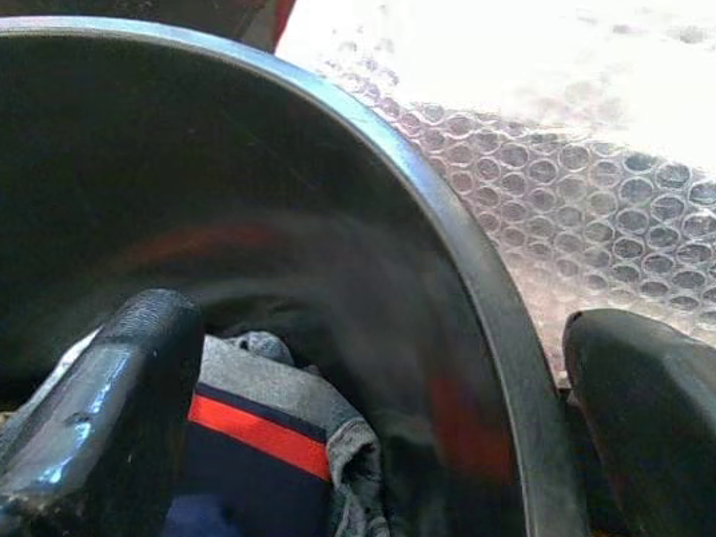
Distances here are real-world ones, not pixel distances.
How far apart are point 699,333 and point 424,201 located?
9.8 cm

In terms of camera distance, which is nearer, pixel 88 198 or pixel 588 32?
pixel 588 32

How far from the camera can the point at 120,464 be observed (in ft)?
0.206

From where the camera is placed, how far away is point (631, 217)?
149 millimetres

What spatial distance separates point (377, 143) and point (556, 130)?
0.164 ft

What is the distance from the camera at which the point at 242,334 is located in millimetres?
287

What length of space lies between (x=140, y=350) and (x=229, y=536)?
0.144 meters

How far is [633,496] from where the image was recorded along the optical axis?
0.080 meters

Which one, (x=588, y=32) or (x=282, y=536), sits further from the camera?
(x=282, y=536)

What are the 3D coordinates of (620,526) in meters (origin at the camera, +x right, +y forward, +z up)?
(0.039, 0.082, -0.039)

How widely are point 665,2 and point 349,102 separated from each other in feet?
0.260

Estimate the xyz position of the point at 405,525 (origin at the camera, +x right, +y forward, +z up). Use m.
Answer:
(0.019, 0.219, -0.104)

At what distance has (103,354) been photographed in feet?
0.228

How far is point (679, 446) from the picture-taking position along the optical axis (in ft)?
0.232

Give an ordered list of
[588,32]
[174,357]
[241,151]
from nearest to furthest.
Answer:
[174,357]
[588,32]
[241,151]

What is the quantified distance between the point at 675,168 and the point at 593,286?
0.042 meters

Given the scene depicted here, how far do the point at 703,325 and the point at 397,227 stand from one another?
0.314 feet

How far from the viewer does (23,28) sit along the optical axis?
0.506 ft

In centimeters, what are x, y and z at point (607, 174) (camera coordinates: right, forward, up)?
(6.6, 14.6, 2.5)

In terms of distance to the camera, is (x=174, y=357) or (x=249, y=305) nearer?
(x=174, y=357)

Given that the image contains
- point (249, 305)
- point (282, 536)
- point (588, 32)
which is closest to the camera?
point (588, 32)

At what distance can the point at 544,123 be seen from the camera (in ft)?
0.495

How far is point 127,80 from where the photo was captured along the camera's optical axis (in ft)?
0.558
